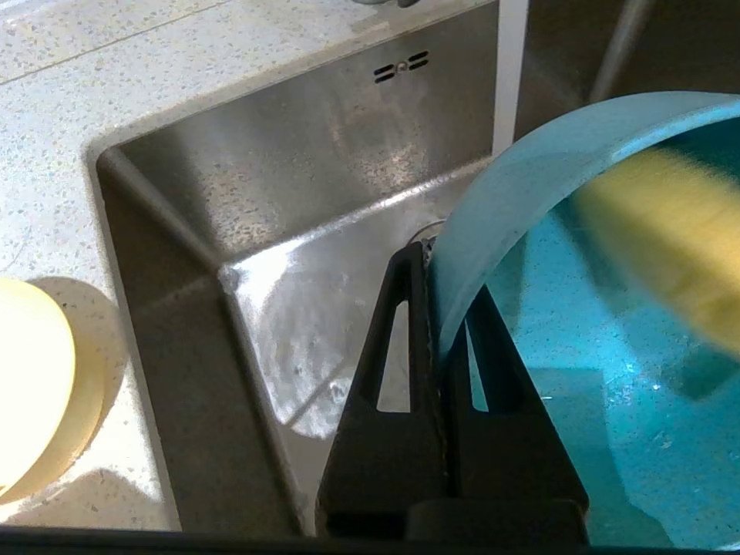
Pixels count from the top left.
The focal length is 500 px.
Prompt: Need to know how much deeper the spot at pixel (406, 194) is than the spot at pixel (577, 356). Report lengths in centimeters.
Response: 37.7 cm.

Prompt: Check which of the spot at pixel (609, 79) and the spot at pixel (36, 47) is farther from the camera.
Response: The spot at pixel (609, 79).

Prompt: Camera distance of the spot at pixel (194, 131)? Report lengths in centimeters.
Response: 39.1 cm.

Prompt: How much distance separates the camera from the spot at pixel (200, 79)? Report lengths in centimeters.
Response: 39.1 cm.

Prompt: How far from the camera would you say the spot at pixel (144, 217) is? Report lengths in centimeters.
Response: 40.9 cm.

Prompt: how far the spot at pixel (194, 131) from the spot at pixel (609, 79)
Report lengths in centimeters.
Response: 41.7 cm.

